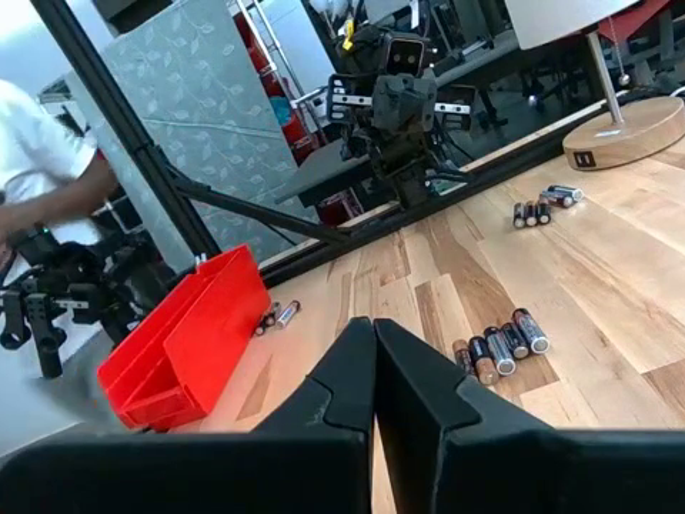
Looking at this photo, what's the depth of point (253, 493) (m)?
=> 0.036 m
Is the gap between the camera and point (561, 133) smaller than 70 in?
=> yep
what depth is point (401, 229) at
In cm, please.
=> 75.3 cm
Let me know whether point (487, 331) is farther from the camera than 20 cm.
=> yep
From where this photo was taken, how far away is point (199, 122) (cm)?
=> 225.7 cm
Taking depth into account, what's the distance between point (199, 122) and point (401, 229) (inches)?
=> 71.3 in
